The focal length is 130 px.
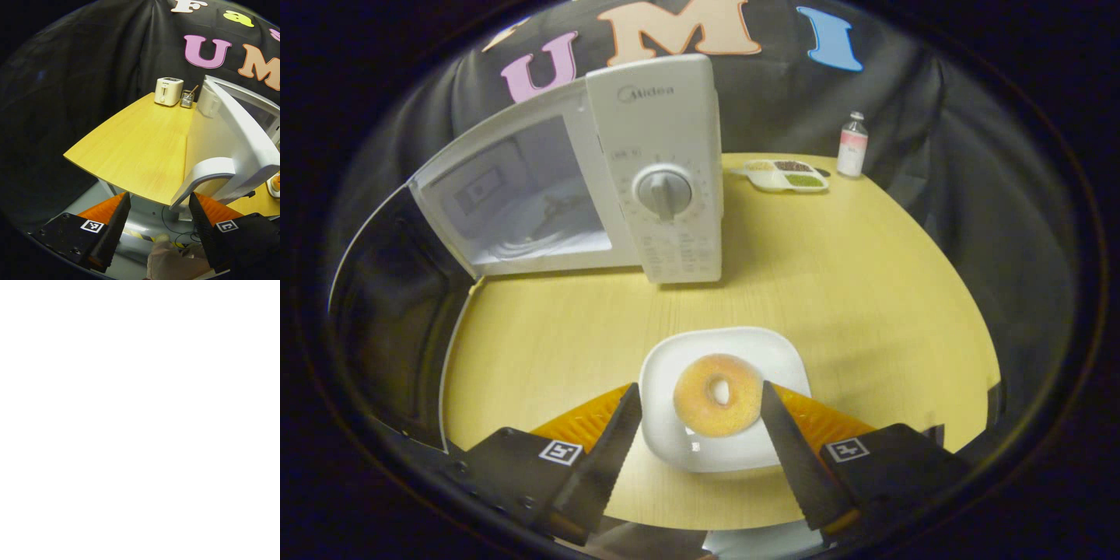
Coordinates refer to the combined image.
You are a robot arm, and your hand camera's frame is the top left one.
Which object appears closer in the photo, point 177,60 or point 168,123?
point 168,123

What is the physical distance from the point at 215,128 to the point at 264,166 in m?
0.12

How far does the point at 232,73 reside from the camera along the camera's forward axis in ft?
1.68

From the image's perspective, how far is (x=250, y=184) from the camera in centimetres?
6.7

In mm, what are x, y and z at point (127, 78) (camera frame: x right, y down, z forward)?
(-107, -496, 793)

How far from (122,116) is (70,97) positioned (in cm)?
27.8

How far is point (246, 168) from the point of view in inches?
2.70

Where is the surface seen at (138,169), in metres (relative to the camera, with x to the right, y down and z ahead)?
(-0.007, 0.088, 0.320)

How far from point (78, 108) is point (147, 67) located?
0.60 meters

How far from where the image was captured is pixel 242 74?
47.3 centimetres

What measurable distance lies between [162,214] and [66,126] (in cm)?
93.4

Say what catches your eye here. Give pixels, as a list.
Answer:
- swung-out microwave door (222, 155)

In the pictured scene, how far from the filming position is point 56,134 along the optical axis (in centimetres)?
47.6

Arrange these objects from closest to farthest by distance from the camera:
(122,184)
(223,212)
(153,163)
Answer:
(223,212) < (122,184) < (153,163)

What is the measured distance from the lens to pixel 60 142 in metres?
0.51

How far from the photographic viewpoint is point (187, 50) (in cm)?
59.3

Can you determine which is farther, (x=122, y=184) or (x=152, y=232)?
(x=152, y=232)

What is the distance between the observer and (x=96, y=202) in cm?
84.2
